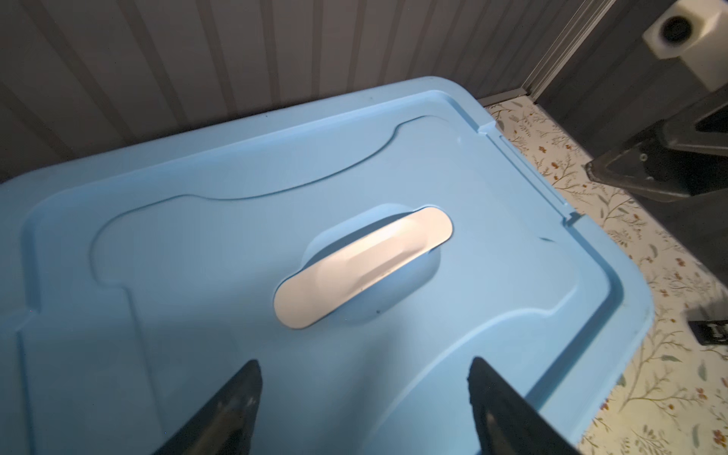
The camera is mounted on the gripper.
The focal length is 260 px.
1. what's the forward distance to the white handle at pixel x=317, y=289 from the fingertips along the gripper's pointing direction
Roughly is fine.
~4 cm
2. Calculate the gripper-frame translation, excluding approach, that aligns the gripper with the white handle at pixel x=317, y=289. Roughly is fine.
Left by 2 cm; up by 0 cm
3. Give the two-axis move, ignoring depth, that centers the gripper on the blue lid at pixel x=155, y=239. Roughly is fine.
Left by 10 cm; up by 3 cm
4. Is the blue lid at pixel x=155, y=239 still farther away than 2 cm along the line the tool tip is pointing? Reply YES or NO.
YES
